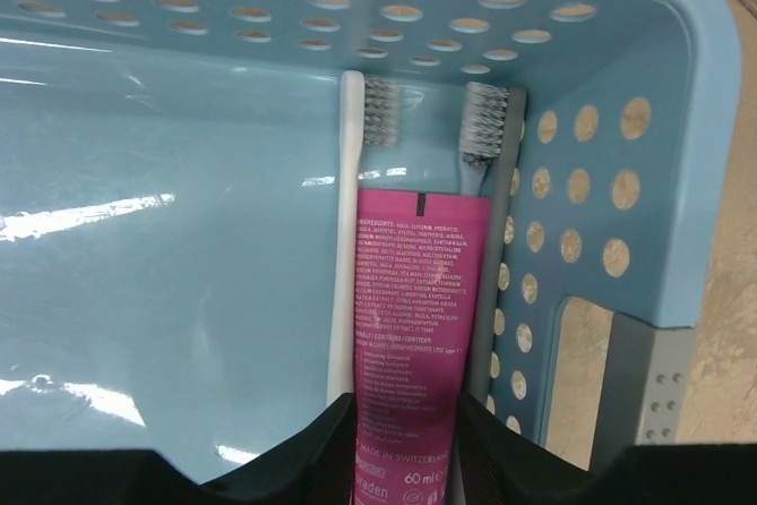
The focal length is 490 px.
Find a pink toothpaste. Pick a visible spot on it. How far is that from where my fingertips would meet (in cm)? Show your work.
Where the fingertips would meet: pixel (407, 399), depth ≈ 14.6 cm
Pink toothpaste: pixel (421, 231), depth ≈ 15.2 cm
Ahead = object depth − fingertip depth = 15.2 − 14.6 = 0.6 cm
Right of the fingertips ≈ 0.4 cm
Down from the fingertips ≈ -5.0 cm
Distance = √(ahead² + right² + down²) = √(0.6² + 0.4² + (-5.0)²) = 5.1 cm
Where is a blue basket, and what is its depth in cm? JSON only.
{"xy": [131, 116], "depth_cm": 13.4}
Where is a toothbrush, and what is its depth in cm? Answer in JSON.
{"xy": [368, 93], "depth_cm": 14.4}
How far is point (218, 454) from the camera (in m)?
0.162
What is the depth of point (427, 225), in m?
0.153
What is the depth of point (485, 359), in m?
0.157
